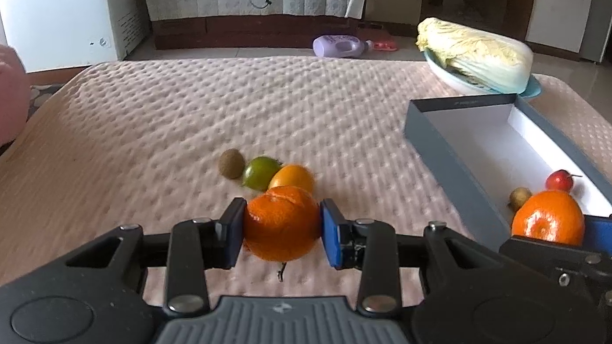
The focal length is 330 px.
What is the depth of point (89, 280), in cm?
6.1
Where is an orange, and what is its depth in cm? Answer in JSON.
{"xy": [283, 219], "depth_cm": 13.4}
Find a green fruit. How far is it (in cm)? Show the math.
Position in the image: (261, 170)
Edges: (250, 188), (269, 157)
Apparent size = √((269 − 250)² + (188 − 157)²) = 36 px
Actual size ≈ 3.0 cm
Depth = focal length × actual size / apparent size = 330 × 3.0 / 36 = 27.5 cm
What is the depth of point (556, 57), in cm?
210.7
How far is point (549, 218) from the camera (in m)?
0.104
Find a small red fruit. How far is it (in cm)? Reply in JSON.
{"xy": [559, 180], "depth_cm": 23.5}
